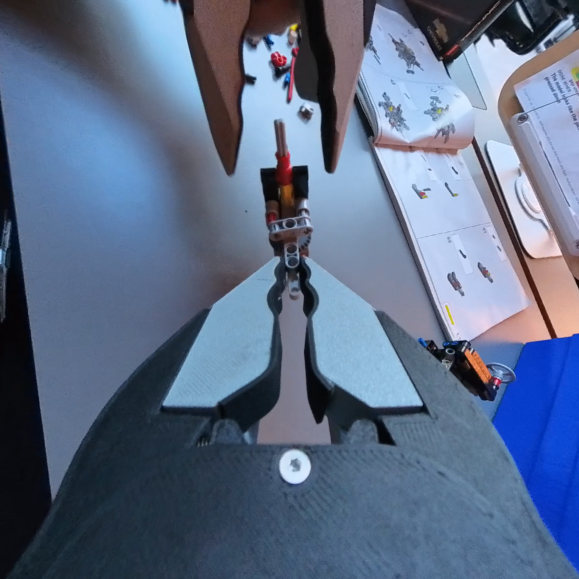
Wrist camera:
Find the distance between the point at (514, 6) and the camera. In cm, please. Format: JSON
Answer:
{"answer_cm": 167.5}
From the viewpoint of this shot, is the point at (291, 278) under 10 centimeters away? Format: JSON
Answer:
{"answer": false}
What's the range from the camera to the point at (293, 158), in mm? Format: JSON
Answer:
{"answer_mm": 264}
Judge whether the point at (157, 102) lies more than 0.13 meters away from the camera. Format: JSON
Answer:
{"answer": true}
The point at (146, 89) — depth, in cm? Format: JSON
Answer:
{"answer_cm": 21.5}
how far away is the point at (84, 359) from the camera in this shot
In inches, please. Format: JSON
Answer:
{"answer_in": 6.3}
